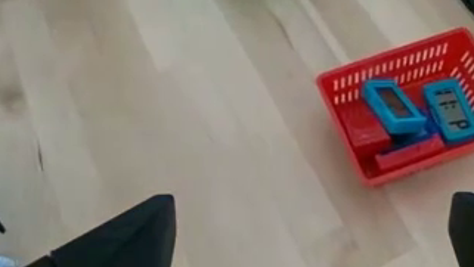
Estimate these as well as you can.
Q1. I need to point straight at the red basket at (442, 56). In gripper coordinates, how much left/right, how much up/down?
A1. You'd move 15.3 centimetres right and 3.8 centimetres down.

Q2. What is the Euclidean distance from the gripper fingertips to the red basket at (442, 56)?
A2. 40.0 centimetres in a straight line.

